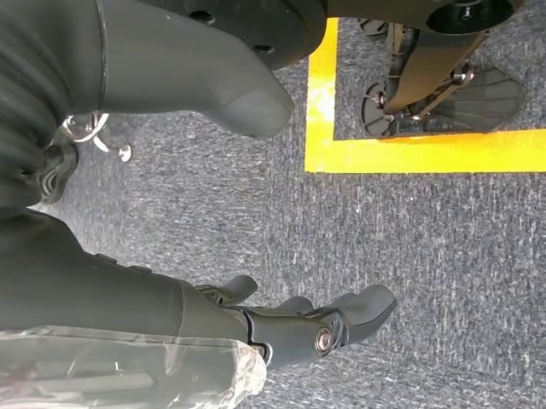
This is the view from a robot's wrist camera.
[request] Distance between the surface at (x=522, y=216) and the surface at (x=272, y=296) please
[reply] Roughly 17 inches in a straight line.
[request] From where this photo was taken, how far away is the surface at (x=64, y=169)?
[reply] About 42 inches from the camera.
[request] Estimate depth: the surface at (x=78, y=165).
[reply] Its depth is about 43 inches.
